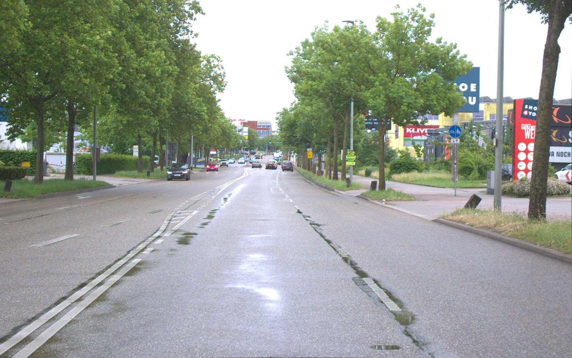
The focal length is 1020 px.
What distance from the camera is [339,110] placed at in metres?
74.1

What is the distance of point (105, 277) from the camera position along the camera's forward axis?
43.9 ft

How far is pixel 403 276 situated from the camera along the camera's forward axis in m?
14.0

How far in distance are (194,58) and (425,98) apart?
792 inches

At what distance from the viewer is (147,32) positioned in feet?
167

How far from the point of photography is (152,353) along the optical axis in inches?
323

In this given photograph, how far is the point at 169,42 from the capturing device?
53.0 meters

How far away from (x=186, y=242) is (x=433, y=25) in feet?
87.9

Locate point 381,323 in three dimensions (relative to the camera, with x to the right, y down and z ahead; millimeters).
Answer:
(918, 1392, 9657)

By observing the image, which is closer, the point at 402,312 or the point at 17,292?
the point at 402,312

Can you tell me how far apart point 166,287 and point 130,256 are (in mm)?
4479

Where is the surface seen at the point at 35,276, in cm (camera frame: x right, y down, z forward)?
(-330, 133, 1353)

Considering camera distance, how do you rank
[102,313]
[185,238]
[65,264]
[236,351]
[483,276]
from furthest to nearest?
[185,238] > [65,264] > [483,276] > [102,313] > [236,351]

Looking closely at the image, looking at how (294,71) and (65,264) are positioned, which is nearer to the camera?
(65,264)

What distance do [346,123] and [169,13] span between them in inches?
897

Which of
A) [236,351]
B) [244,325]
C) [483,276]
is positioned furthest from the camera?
[483,276]

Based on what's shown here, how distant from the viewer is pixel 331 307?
10.7 m

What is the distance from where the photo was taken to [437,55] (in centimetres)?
4364

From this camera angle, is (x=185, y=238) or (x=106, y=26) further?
(x=106, y=26)

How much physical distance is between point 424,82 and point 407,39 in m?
2.88

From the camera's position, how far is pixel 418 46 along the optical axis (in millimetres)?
44075

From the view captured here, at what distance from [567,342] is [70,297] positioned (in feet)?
18.1

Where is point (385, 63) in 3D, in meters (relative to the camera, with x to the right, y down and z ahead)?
(4.50, -4.96, 45.56)
